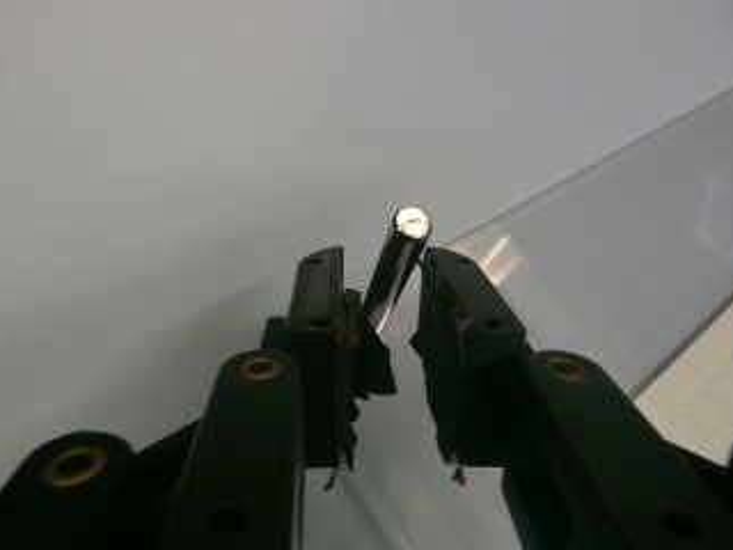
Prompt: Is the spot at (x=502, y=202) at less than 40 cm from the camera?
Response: yes

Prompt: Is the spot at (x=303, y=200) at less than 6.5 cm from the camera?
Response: no

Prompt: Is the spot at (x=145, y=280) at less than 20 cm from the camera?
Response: yes

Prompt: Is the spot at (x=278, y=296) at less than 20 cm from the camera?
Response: yes

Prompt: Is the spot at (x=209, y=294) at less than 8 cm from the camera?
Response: no

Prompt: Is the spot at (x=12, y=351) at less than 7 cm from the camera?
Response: no

